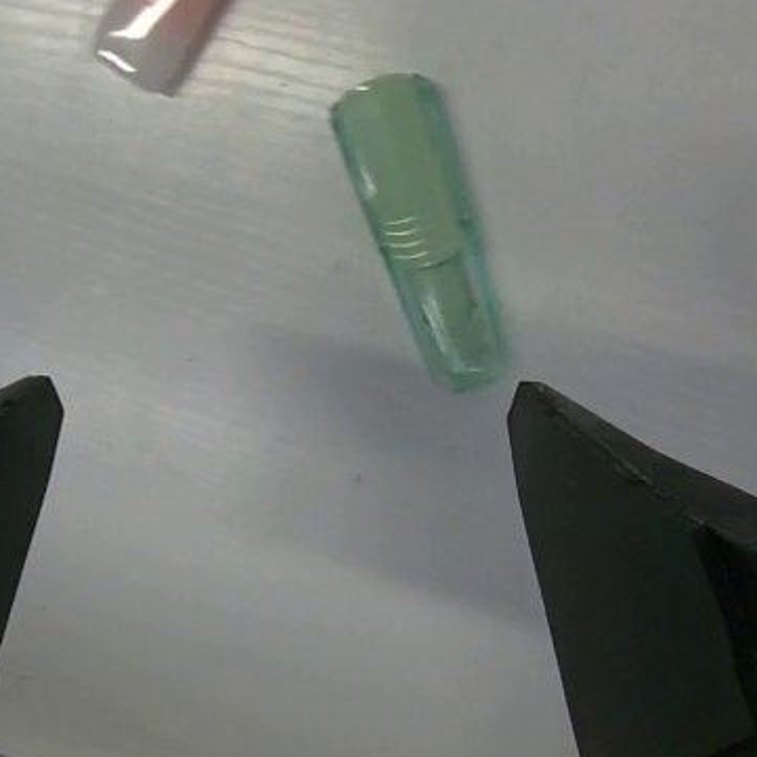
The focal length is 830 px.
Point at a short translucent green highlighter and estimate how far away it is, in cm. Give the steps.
Position in the image: (393, 131)
Edges: (376, 78), (479, 386)
Size in the image = √((479 - 376)² + (386 - 78)²) = 325 px
Physical size ≈ 8.4 cm
Distance from the camera = focal length × physical size / size in the image = 830 × 8.4 / 325 = 21.5 cm
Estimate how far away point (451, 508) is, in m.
0.23
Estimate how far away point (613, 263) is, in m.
0.21
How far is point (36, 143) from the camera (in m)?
0.24
